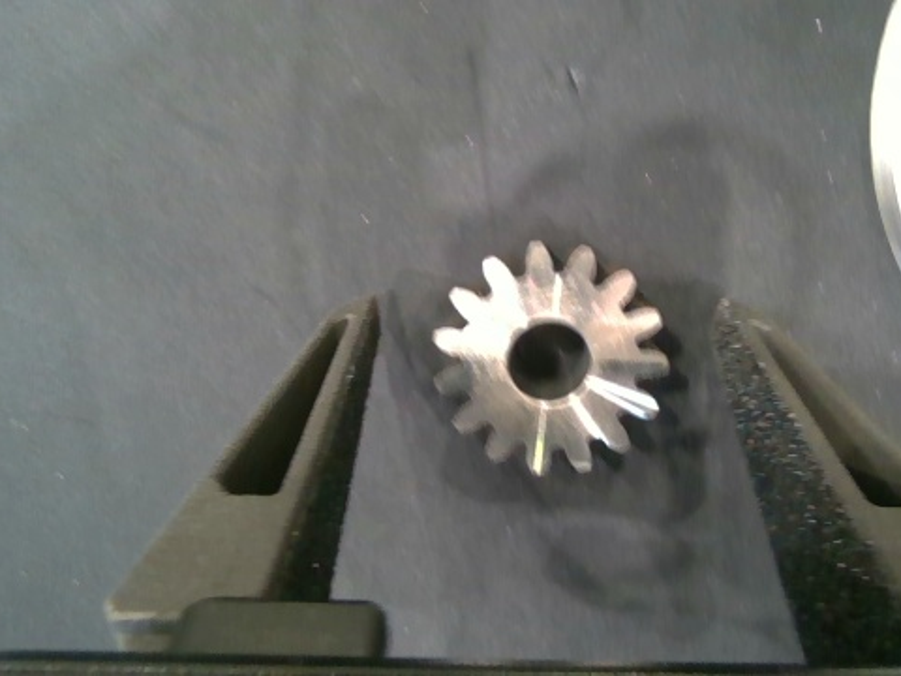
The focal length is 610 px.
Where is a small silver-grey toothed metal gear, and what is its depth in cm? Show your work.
Position in the image: (520, 385)
Opposite edges: (458, 362), (662, 353)
Span in pixels = sqrt((662 - 458)^2 + (362 - 353)^2) = 204 px
Physical span ≈ 3.7 cm
Distance from the camera = focal length * physical span / span in pixels = 610 * 3.7 / 204 = 11.1 cm
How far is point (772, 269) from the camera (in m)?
0.128
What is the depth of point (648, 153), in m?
0.126
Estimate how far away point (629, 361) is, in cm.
11.0
